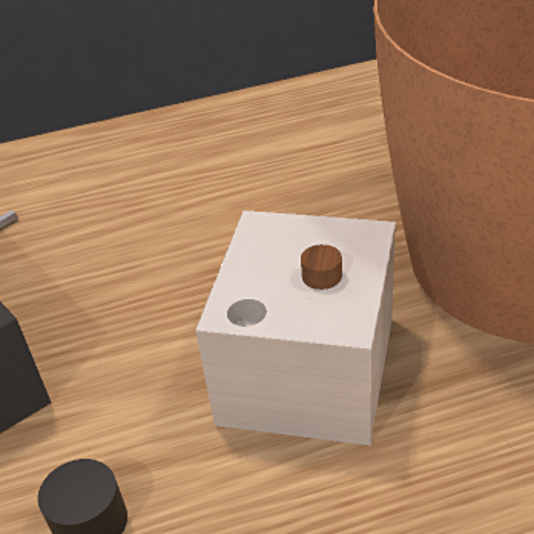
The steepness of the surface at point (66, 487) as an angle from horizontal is 0°.
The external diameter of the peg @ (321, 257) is 2.0 cm.
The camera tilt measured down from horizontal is 40°.
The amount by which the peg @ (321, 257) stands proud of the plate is 1.2 cm.
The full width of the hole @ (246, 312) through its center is 2.0 cm.
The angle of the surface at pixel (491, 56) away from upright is 9°.
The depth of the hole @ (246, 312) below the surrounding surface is 1.3 cm.
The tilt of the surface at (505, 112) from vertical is 4°.
